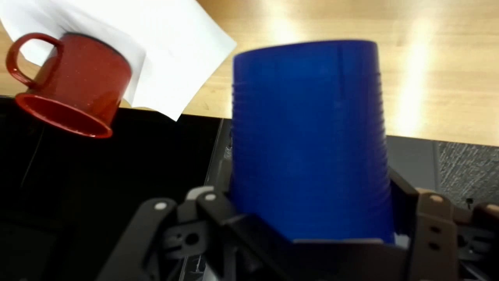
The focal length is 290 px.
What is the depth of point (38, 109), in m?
0.31
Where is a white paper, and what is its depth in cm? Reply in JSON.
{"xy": [186, 45], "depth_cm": 27.0}
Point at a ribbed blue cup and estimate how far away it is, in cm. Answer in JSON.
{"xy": [310, 182], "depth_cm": 10.7}
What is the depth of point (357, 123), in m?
0.11
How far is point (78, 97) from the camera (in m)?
0.27
